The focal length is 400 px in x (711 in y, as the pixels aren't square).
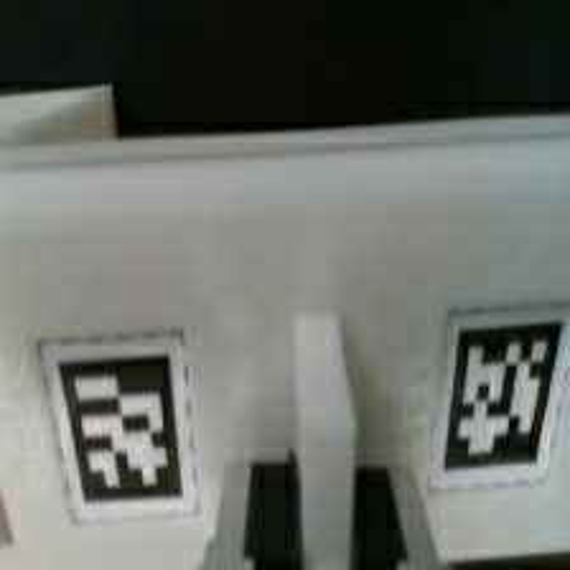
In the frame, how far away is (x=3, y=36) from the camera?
12.7cm
